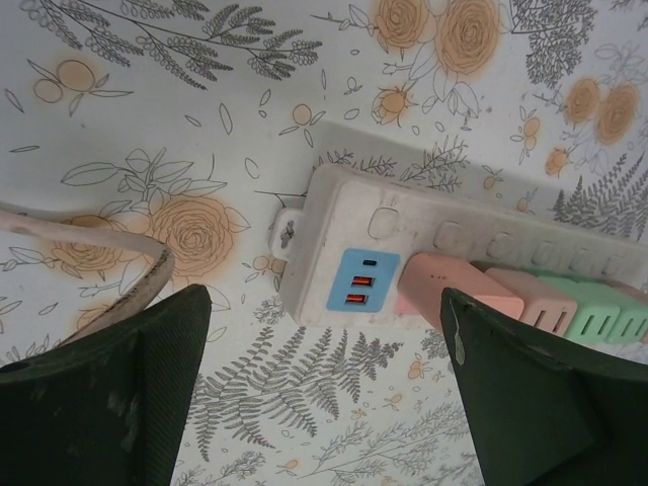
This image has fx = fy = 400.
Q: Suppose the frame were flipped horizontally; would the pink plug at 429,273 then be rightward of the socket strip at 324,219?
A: No.
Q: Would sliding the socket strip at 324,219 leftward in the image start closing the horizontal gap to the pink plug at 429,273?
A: No.
